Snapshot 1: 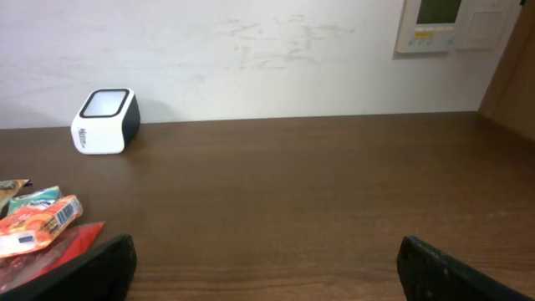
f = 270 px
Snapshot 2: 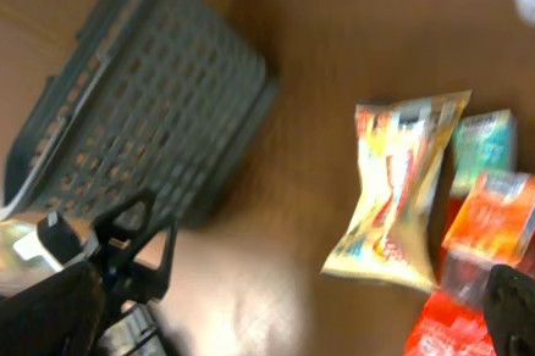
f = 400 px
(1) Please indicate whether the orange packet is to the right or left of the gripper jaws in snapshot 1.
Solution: left
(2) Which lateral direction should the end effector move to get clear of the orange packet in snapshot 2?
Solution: left
